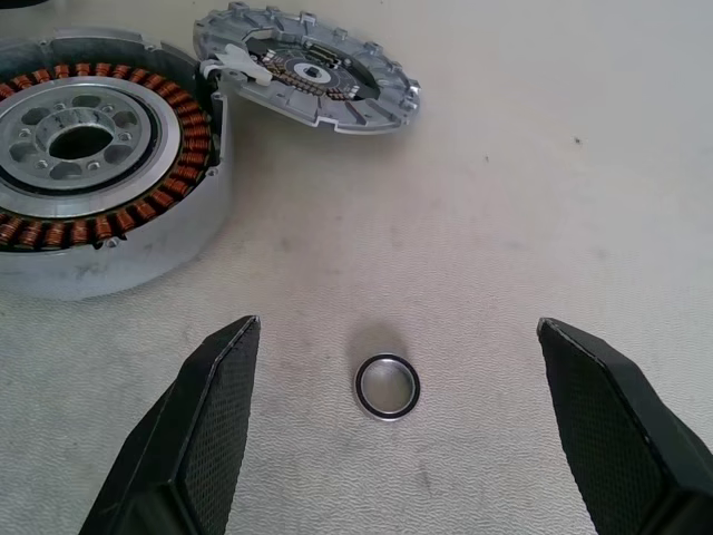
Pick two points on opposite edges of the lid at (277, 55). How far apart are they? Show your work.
True size: about 9.5 cm
Edges: (197, 21), (414, 114)
Apparent size = sqrt((414 - 197)^2 + (114 - 21)^2) = 236 px
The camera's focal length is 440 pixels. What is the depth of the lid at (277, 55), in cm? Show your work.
Distance from the camera = focal length * true size / apparent size = 440 * 9.5 / 236 = 17.7 cm
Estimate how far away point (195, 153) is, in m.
0.139
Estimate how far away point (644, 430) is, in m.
0.066
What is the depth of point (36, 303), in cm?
12.6
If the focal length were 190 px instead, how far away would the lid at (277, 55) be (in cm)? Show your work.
Distance from the camera = focal length * true size / apparent size = 190 * 9.5 / 236 = 7.6 cm
